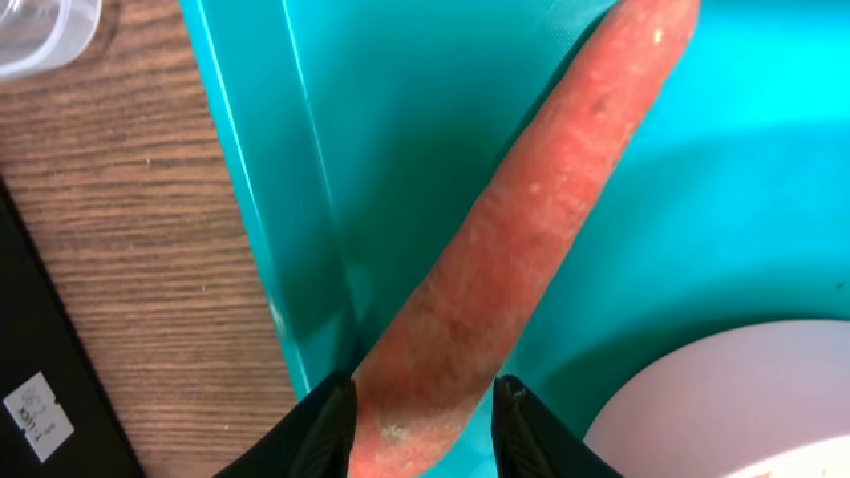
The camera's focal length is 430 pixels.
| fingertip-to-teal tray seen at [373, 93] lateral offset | left 1.1 cm |
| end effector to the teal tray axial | 3.4 cm |
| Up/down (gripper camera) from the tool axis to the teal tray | up |
